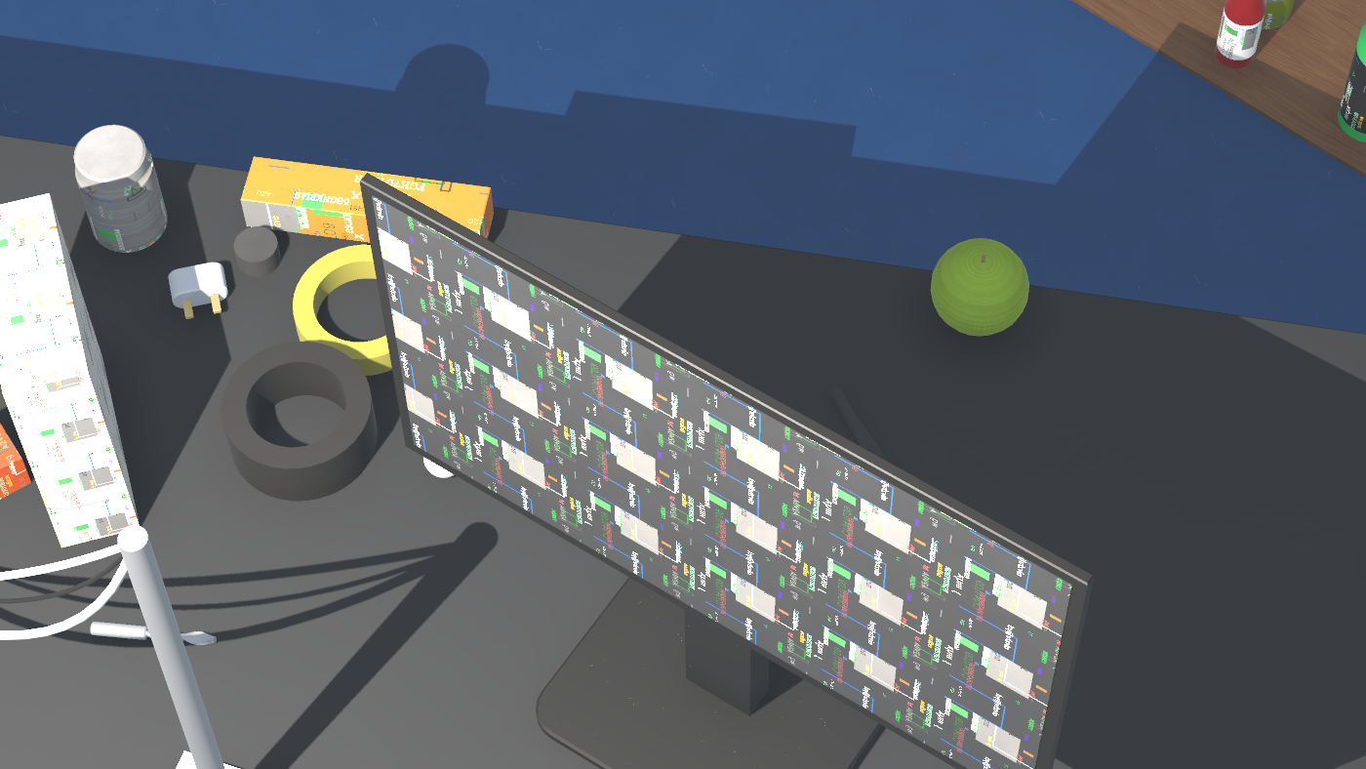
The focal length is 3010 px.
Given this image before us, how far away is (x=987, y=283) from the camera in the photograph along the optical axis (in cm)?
229.9

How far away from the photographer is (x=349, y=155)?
11.051 feet

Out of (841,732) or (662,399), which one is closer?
(662,399)

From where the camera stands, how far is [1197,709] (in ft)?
7.15

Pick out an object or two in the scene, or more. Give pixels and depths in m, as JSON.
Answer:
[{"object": "cap", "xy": [257, 251], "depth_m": 2.378}, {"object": "monitor", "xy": [719, 534], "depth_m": 1.947}]

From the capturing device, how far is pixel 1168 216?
3.31 m

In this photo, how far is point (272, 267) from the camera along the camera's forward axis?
238.9 centimetres

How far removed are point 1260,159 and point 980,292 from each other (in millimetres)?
1146

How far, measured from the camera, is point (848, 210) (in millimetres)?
3320

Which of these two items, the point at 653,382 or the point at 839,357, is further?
the point at 839,357

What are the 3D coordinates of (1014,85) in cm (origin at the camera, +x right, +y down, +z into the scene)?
(37.5, -33.9, 341.0)

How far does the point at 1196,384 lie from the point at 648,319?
429 millimetres

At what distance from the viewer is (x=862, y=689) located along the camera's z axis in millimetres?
1997

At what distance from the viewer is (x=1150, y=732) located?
7.119ft

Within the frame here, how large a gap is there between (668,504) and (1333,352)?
0.65m

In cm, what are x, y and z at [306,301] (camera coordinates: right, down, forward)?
(-29.4, -6.5, 234.9)

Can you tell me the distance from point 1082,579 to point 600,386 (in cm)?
34.6

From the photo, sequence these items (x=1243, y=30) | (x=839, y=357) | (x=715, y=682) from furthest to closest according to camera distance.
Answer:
(x=1243, y=30) > (x=839, y=357) > (x=715, y=682)
